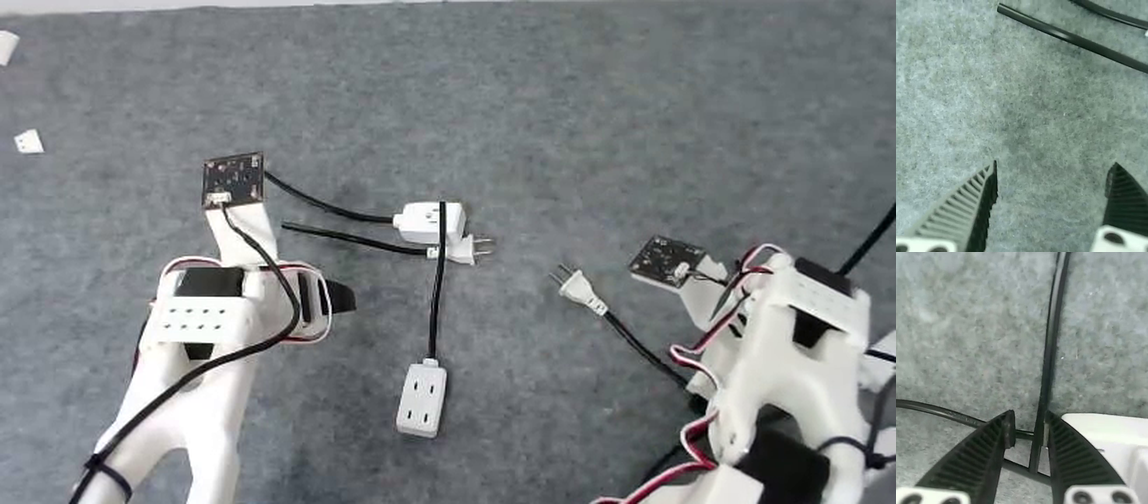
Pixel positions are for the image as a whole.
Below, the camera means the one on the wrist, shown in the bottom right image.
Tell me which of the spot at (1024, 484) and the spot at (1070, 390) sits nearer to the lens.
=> The spot at (1070, 390) is nearer.
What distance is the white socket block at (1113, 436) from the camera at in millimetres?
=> Estimated at 108 mm.
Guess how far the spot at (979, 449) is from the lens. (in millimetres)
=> Close to 98 mm.
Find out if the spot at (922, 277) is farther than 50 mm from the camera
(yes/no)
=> yes
